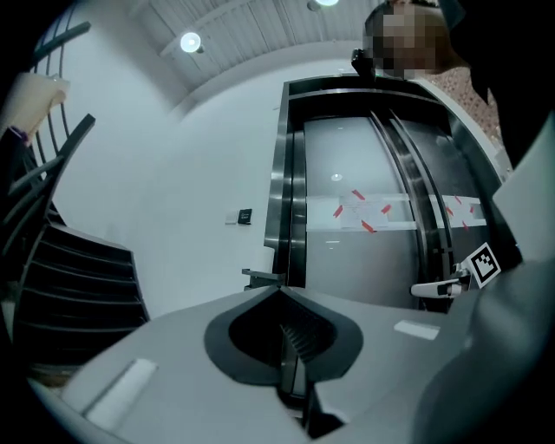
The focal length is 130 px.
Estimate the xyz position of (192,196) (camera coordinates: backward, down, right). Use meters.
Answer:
(-1.005, -0.210, -0.721)

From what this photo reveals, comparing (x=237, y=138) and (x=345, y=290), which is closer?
(x=345, y=290)

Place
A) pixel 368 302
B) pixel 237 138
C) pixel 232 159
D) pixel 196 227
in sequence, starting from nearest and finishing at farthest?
pixel 368 302, pixel 196 227, pixel 232 159, pixel 237 138

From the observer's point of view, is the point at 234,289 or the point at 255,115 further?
the point at 255,115

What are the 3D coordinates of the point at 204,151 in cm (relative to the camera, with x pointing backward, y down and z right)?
(-122.3, -75.9, -79.1)

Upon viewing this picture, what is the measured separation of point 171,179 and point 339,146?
1.813 metres

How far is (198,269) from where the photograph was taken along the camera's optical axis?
2.468 feet

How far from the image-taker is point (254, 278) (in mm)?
571

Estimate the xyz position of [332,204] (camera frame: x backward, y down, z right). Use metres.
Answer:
(-0.803, -0.107, 0.359)

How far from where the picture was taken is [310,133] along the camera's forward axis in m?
1.073

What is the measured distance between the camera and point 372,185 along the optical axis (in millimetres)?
754

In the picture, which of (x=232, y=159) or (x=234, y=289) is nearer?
(x=234, y=289)

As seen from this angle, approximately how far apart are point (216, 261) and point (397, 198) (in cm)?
121.8

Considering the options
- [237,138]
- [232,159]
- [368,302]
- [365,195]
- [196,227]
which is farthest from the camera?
[237,138]

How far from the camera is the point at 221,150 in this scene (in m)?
1.103

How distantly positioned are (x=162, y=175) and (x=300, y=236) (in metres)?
2.018

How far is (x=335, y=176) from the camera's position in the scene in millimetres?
858

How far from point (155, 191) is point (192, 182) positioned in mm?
888

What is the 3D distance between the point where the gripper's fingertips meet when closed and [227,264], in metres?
0.682

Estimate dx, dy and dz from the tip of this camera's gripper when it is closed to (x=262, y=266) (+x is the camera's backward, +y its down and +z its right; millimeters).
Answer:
(-392, 129, -66)

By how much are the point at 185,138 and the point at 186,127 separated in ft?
2.002

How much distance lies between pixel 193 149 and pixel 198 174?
595 millimetres

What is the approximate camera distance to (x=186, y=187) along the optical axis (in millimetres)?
1094

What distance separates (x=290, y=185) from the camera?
2.747 feet

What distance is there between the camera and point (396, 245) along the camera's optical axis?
1.963ft

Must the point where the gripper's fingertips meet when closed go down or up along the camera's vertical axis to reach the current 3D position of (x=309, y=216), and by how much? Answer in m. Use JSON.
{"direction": "up", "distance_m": 0.082}

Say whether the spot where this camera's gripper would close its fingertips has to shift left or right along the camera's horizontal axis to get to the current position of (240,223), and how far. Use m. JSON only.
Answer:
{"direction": "left", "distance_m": 0.219}
